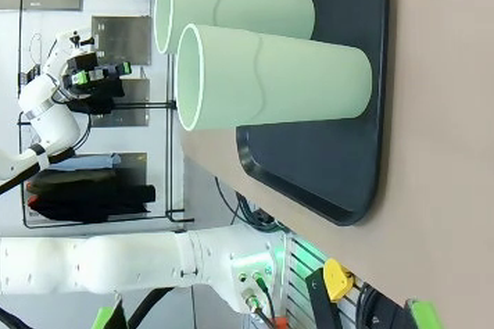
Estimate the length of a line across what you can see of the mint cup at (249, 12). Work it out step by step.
Actual span: about 17.2 cm
Endpoints: (154, 12), (314, 12)
Apparent span = 314 - 154 = 160 px
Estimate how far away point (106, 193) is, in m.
3.963
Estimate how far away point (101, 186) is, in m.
3.945
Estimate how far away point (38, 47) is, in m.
3.740
